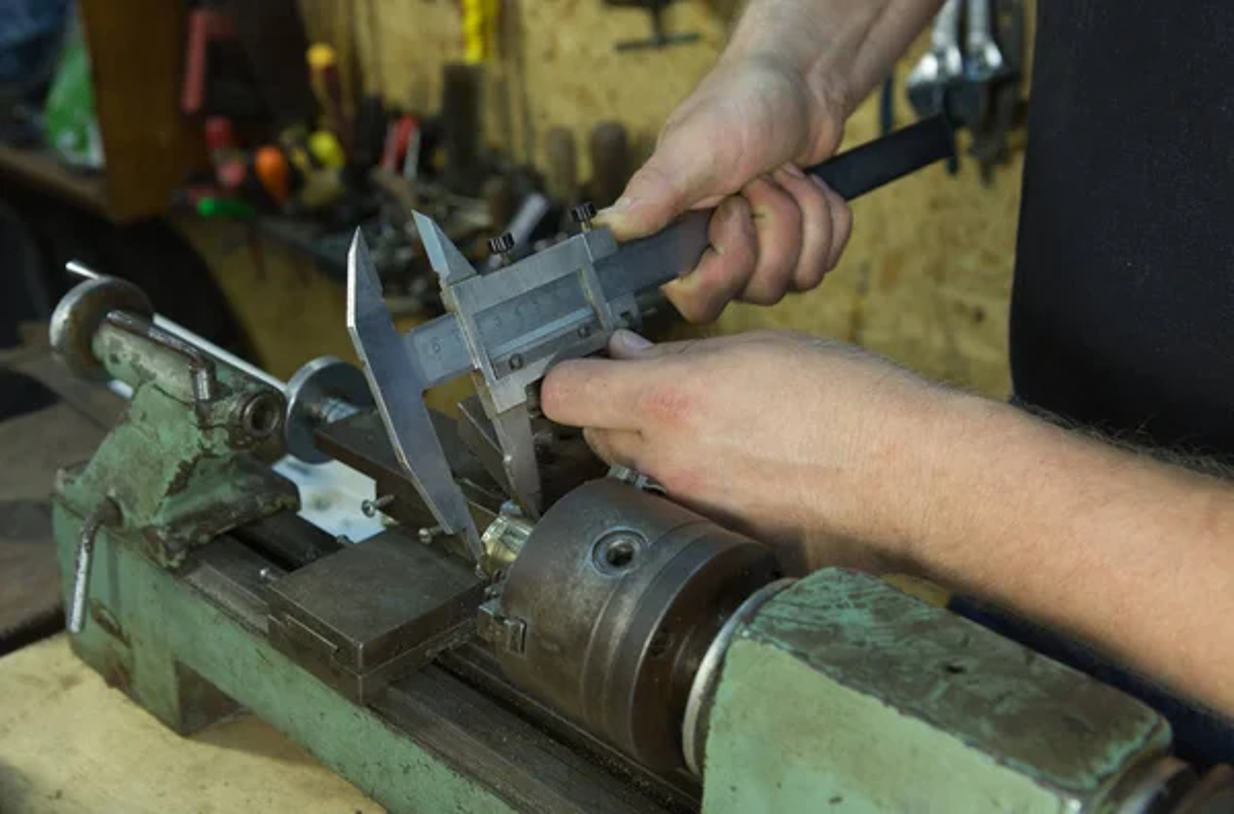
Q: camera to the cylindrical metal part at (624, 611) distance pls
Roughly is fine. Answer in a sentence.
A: In camera coordinates, the cylindrical metal part at (624, 611) has a depth of 605 mm.
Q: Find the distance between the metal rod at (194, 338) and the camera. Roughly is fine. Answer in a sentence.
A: The depth of the metal rod at (194, 338) is 911 mm.
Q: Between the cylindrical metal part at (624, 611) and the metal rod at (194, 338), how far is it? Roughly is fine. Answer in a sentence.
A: The vector from the metal rod at (194, 338) to the cylindrical metal part at (624, 611) has a length of 380 mm.
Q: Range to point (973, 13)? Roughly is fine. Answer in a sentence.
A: The range from the camera to point (973, 13) is 1160 mm.
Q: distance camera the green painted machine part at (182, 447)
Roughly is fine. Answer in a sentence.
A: The estimated depth of the green painted machine part at (182, 447) from the camera is 776 mm.
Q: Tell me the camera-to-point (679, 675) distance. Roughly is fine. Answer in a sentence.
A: The distance from the camera to point (679, 675) is 611 mm.
